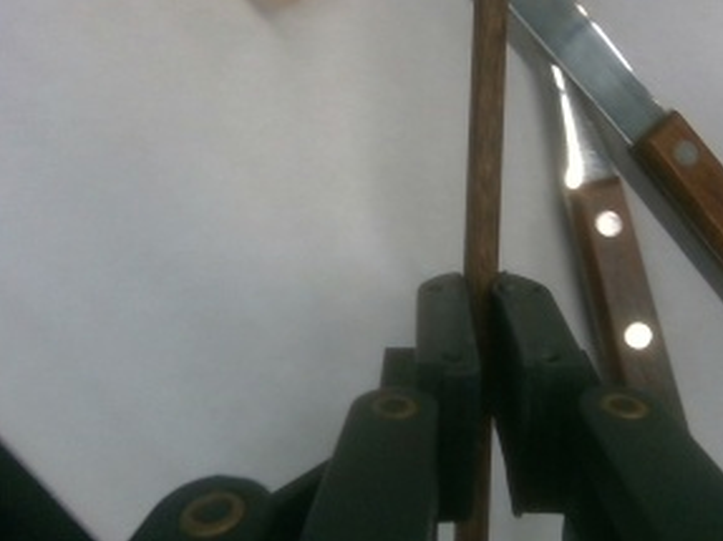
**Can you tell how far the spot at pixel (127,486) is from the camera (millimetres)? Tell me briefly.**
Estimated at 136 millimeters.

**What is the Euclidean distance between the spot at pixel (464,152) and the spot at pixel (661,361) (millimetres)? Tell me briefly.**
Around 68 millimeters.

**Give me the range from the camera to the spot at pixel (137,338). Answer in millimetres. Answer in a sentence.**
It's roughly 136 millimeters from the lens.

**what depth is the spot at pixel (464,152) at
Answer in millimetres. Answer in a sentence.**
The depth is 132 millimeters.

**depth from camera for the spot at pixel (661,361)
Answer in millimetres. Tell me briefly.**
120 millimeters, roughly.

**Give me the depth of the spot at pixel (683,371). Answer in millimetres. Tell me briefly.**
Looks like 129 millimeters.

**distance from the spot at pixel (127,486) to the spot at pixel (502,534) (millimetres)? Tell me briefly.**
Somewhere around 90 millimeters.

